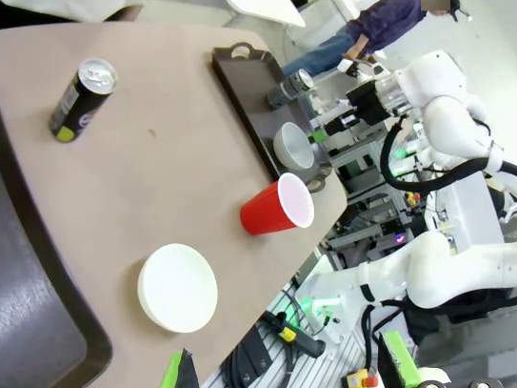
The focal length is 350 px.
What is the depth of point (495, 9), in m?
2.443
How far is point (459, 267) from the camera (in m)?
0.688
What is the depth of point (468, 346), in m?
3.014
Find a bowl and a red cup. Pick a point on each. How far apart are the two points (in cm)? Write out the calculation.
Bowl: at (290, 143), depth ≈ 76.1 cm
Red cup: at (282, 207), depth ≈ 54.2 cm
Difference across the image ≈ 15.3 cm
Depth difference = 76.1 - 54.2 = 21.9 cm
Straight-line distance = √(difference across the image² + depth difference²) = √(15.3² + 21.9²) = 26.7 cm
